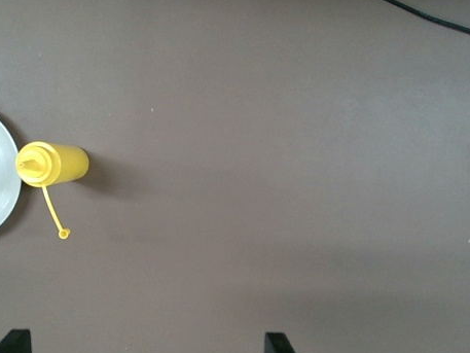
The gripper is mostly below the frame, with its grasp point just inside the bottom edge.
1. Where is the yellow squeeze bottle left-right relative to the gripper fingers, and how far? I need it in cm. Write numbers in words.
Left twelve centimetres
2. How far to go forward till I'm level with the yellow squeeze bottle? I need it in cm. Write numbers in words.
Twenty-five centimetres
